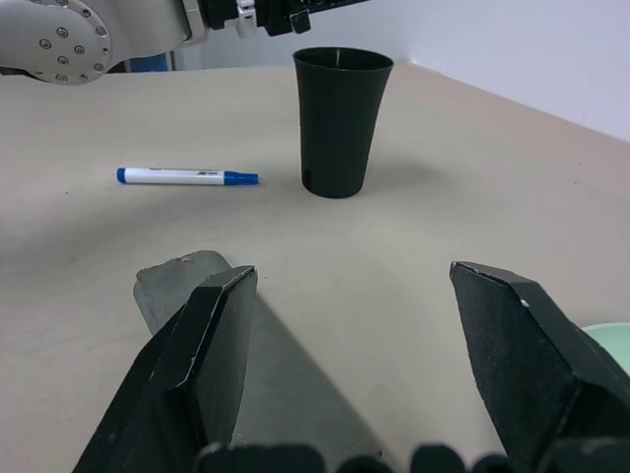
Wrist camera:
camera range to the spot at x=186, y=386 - 5.6 centimetres
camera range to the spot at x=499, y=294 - 7.4 centimetres
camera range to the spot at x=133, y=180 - 28.8 centimetres
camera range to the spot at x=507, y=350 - 7.1 centimetres
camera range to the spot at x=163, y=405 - 5.5 centimetres
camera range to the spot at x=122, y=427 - 5.3 centimetres
